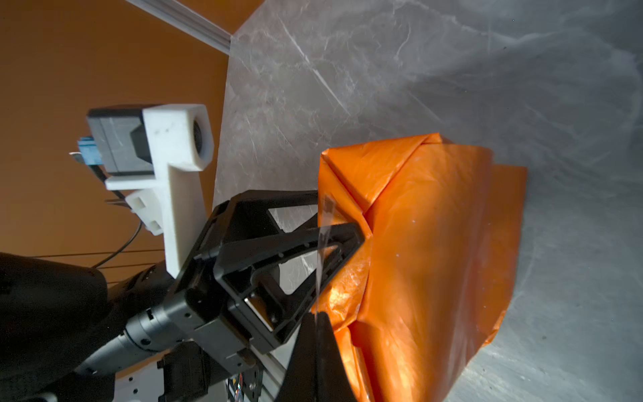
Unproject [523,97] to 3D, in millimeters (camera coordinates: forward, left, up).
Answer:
(185, -172, 75)

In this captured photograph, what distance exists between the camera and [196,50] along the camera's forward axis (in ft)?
2.206

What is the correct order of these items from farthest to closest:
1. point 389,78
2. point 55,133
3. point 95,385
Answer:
point 55,133 > point 389,78 > point 95,385

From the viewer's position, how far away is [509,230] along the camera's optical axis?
0.556 feet

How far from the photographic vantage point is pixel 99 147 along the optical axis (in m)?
0.106

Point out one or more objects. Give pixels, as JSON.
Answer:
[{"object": "clear tape strip", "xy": [322, 250]}]

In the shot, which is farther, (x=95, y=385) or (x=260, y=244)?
(x=95, y=385)

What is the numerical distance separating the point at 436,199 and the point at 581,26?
7.59 inches

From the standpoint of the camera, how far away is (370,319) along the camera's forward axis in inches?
4.66

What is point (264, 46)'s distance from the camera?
20.56 inches

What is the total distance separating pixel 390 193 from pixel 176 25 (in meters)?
0.809

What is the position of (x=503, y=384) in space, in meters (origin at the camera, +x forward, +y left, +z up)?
(0.178, -0.149, -0.141)

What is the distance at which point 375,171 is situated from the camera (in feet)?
0.412

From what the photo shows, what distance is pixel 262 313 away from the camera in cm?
12.4

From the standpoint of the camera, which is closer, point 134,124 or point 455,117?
point 134,124

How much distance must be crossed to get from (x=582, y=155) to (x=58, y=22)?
884 millimetres

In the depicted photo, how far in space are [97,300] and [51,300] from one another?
21 millimetres

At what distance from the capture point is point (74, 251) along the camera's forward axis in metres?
0.526
